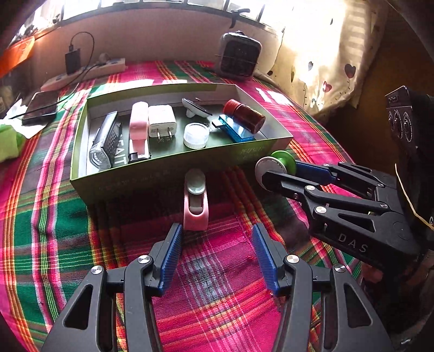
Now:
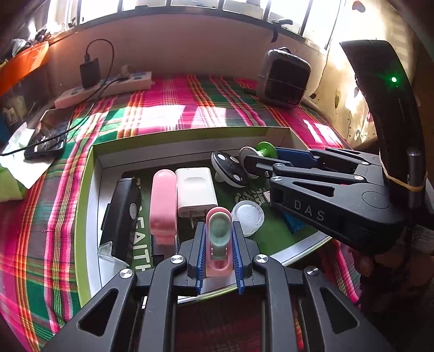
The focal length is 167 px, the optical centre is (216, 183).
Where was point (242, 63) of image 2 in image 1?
[204, 47]
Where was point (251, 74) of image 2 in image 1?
[211, 57]
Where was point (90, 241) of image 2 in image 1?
[82, 153]
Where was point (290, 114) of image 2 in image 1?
[243, 84]
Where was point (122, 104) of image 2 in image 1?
[102, 82]
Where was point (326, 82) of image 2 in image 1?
[282, 61]
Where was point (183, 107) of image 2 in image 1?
[152, 80]
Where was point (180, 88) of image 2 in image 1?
[149, 69]
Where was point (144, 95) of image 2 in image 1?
[120, 75]
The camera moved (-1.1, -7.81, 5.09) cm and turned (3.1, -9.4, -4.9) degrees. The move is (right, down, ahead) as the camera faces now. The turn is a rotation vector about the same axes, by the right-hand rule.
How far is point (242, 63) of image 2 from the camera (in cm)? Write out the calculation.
Match in image 1: (204, 47)
Lens distortion: too large to triangulate
Depth ≈ 41.0 cm
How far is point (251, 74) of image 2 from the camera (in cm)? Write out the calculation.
Match in image 1: (211, 57)
Lens distortion: too large to triangulate
Depth ≈ 44.3 cm
